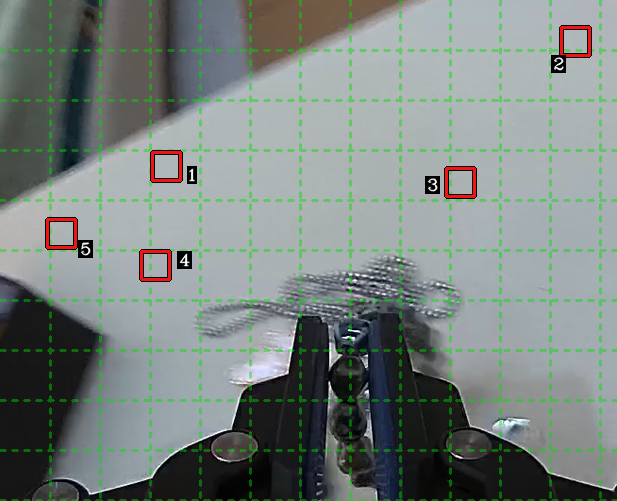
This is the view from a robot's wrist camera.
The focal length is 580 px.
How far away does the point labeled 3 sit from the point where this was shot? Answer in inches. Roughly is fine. 9 in
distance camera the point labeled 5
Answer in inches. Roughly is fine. 13 in
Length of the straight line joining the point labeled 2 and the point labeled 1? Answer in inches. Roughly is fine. 9 in
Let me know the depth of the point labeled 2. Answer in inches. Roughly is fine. 9 in
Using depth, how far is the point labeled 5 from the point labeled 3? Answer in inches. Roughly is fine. 9 in
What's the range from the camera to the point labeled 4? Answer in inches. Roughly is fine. 11 in
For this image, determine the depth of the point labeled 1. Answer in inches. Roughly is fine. 12 in
